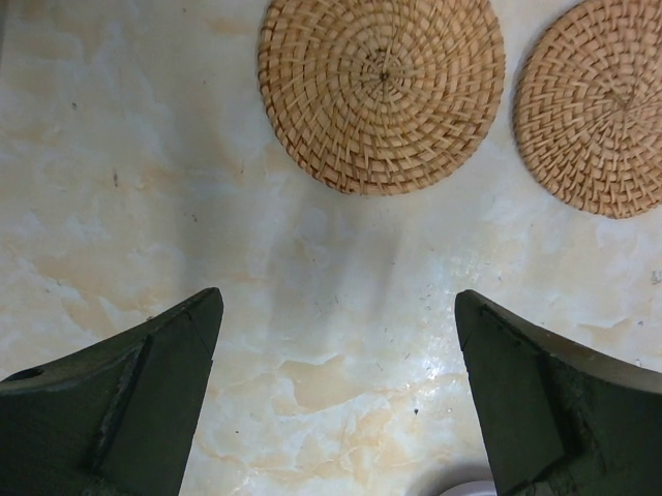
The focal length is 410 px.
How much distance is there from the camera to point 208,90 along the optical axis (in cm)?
17.4

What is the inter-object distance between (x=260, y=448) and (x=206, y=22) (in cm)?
20.1

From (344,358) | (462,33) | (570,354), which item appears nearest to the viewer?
(570,354)

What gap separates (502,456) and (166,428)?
0.292 ft

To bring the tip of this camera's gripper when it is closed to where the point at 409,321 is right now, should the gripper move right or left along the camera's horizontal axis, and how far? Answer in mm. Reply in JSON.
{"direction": "right", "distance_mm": 35}

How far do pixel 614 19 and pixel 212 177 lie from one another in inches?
7.46

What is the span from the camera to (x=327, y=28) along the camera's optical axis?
6.59 inches

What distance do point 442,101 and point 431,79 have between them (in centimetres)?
1.1

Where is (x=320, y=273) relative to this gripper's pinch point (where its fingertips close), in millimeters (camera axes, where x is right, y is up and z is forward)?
(-9, 8, 41)

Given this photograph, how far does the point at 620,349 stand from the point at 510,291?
69mm

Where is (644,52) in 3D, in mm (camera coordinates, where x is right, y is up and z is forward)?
(137, 87, 178)

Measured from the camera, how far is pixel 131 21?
167 mm

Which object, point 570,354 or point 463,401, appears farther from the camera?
point 463,401

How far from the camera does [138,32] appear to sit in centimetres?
16.8

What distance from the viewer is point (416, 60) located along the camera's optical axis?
0.564 feet

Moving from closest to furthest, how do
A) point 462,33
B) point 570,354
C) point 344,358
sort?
point 570,354
point 462,33
point 344,358

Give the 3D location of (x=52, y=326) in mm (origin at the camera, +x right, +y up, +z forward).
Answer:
(-133, -36, 187)

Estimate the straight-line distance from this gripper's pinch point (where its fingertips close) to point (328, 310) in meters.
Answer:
0.05

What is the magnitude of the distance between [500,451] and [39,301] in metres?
0.20

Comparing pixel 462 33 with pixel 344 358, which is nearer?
pixel 462 33

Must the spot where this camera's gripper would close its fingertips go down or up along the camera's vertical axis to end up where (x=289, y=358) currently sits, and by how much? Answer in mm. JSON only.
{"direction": "down", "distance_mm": 34}

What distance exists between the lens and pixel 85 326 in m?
0.19

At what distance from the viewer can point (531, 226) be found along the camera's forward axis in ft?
0.63

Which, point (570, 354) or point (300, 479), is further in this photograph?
point (300, 479)

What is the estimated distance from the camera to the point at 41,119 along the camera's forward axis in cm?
17.2

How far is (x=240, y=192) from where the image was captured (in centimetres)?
18.2

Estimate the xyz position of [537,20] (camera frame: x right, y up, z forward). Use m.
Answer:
(0.089, 0.101, 0.177)
